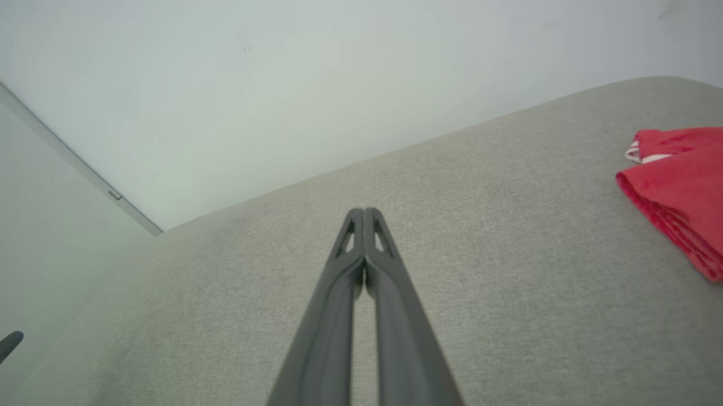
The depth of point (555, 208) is 25 cm.
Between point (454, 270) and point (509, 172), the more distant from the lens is point (509, 172).
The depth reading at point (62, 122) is 71 cm.
